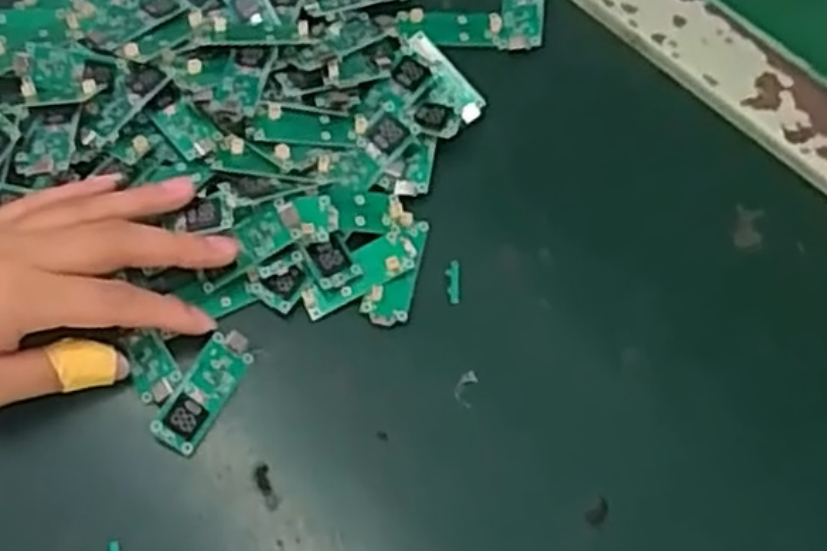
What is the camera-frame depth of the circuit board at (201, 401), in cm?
37.8
